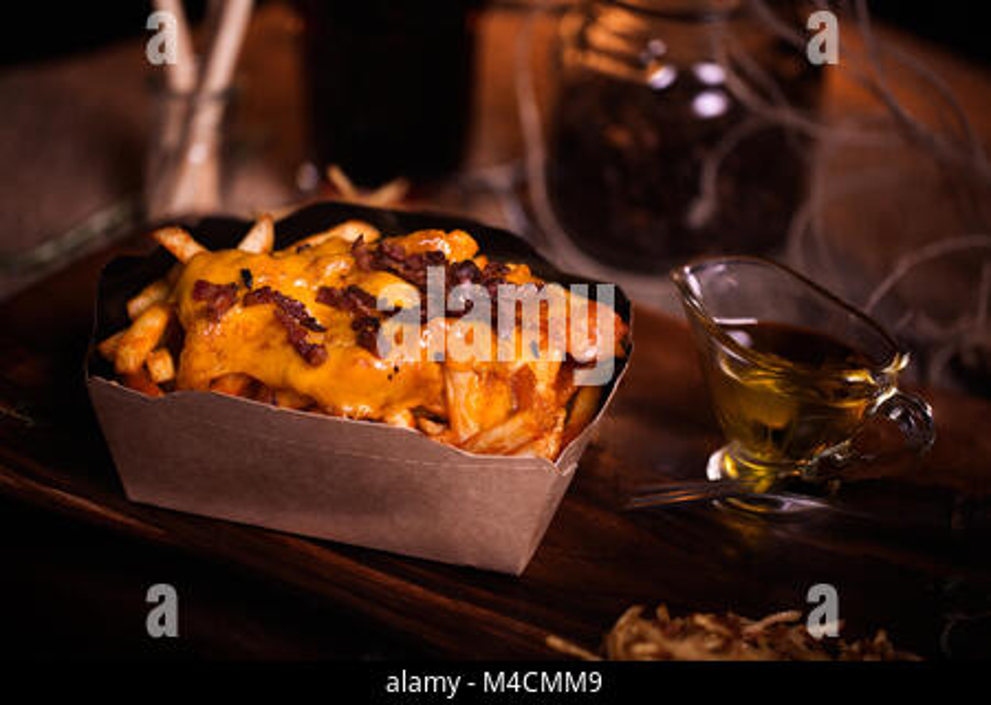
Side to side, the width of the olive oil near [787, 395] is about 47 millimeters.
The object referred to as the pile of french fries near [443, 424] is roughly 145 millimeters long.
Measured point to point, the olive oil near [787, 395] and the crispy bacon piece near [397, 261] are 133 millimeters apart.
